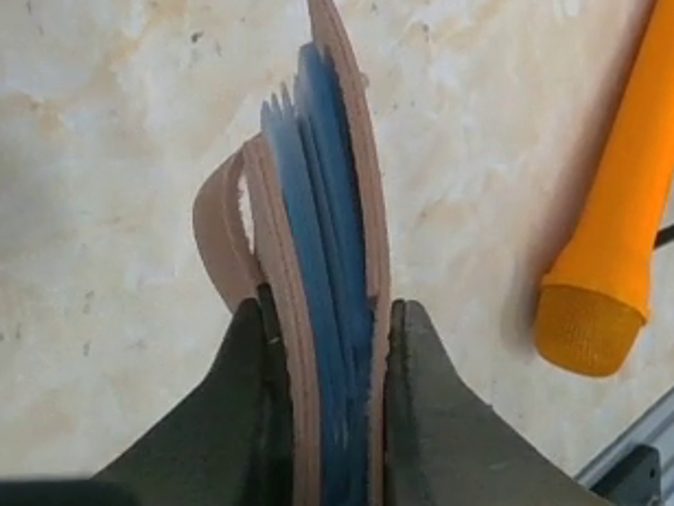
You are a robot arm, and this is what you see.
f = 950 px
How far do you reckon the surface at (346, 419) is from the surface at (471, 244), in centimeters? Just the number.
29.1
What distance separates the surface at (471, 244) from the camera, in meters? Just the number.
0.399
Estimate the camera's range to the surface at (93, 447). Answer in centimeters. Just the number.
27.9
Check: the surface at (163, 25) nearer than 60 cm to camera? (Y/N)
Y
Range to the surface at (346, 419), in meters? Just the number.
0.114
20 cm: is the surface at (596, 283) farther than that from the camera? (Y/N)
Y
